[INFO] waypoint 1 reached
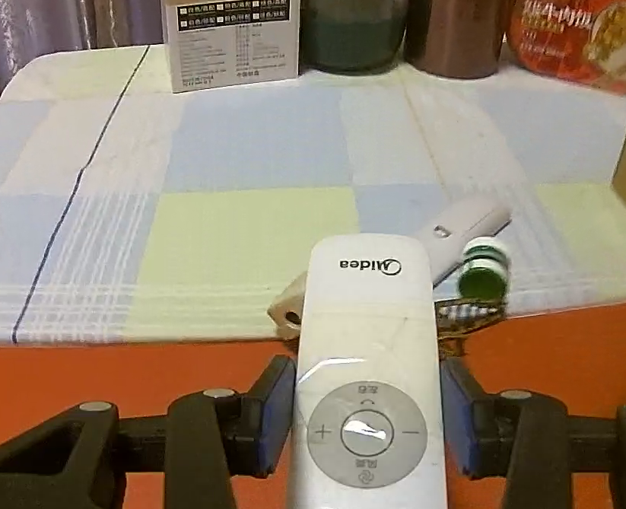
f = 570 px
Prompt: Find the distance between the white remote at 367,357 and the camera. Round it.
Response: 15 centimeters

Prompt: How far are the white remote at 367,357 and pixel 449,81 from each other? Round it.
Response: 48 centimeters

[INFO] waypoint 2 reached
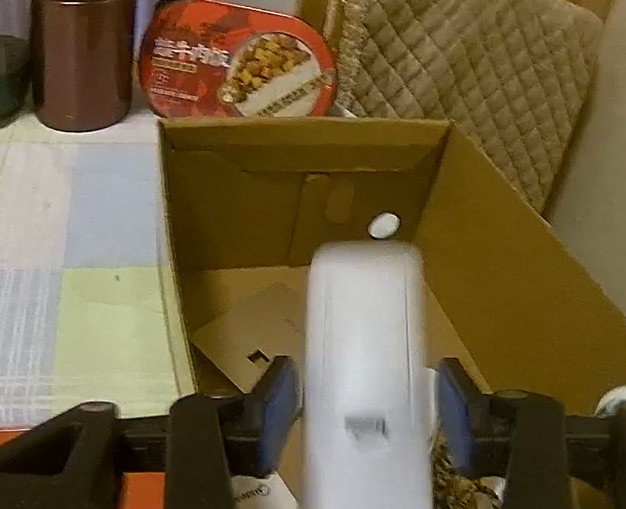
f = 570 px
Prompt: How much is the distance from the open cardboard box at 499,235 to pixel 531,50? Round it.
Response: 46 centimeters

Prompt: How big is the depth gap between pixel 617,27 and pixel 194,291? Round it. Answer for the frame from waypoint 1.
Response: 19 centimeters

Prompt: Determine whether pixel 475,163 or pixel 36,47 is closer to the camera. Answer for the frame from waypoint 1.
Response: pixel 475,163

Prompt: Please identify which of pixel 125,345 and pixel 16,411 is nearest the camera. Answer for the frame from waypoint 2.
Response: pixel 16,411

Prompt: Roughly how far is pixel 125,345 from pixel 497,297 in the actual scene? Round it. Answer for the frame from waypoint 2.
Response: 25 centimeters

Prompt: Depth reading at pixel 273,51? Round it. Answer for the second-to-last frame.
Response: 54 centimeters

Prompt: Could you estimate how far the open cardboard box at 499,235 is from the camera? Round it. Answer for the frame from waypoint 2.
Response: 36 centimeters

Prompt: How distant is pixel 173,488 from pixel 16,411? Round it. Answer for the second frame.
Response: 29 centimeters

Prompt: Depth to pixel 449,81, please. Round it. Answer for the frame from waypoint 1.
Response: 57 centimeters

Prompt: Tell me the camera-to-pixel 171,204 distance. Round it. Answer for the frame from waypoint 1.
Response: 41 centimeters

